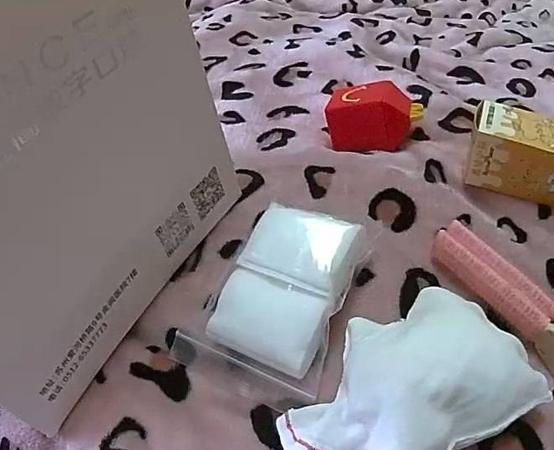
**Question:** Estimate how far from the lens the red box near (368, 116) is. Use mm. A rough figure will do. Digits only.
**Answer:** 367

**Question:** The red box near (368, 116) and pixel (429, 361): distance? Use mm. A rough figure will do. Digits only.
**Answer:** 210

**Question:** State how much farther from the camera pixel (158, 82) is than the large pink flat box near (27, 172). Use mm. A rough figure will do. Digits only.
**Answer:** 47

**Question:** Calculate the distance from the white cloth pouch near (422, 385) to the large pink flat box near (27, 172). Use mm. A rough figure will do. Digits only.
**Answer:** 194

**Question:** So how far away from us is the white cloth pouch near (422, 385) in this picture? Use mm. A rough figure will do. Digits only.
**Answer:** 203

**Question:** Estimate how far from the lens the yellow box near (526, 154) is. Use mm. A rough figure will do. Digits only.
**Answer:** 298

